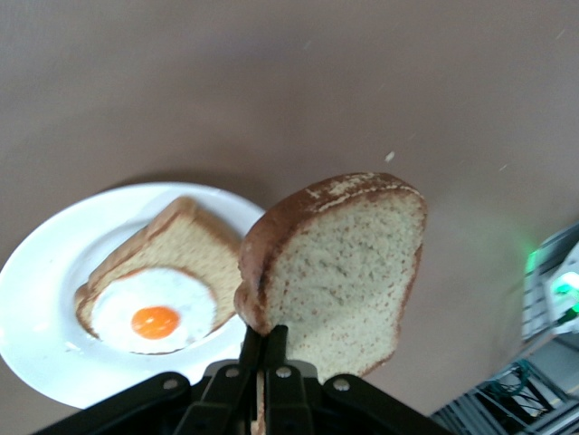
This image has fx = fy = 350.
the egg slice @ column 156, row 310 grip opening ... 0.088 m.
